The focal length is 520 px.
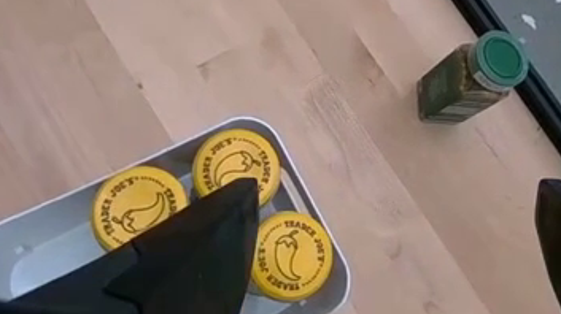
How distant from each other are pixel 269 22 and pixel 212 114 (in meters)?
0.097

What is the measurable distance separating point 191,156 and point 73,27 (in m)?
0.157

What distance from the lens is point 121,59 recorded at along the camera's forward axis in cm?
41.8

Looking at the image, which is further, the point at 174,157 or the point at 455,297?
the point at 455,297

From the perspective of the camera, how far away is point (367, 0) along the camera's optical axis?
0.469 m

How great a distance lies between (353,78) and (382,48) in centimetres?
4.3

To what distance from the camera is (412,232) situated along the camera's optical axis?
0.430m

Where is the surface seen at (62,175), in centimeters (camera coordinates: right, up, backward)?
(-15.3, -1.2, -39.2)

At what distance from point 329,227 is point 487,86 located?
16.5cm

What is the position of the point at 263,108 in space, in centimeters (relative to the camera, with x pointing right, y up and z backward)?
(-1.3, 4.0, -42.9)

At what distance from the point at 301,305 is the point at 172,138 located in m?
0.158

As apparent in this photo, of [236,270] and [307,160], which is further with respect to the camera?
[307,160]

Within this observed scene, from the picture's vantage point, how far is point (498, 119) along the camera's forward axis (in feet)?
1.535

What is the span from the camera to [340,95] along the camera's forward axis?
445mm

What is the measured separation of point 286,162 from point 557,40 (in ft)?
4.948

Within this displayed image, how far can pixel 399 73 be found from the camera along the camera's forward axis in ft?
1.507

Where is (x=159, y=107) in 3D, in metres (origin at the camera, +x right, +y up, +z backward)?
(-0.092, 0.040, -0.415)

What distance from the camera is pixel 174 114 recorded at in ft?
1.363

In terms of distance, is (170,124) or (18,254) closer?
(18,254)

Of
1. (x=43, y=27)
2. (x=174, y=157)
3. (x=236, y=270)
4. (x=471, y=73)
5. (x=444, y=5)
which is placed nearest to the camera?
(x=236, y=270)

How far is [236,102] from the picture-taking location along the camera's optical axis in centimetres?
42.7

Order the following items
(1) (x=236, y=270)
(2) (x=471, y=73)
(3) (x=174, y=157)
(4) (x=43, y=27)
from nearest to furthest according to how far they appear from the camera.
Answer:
(1) (x=236, y=270) < (3) (x=174, y=157) < (2) (x=471, y=73) < (4) (x=43, y=27)

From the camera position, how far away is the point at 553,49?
1.504 meters
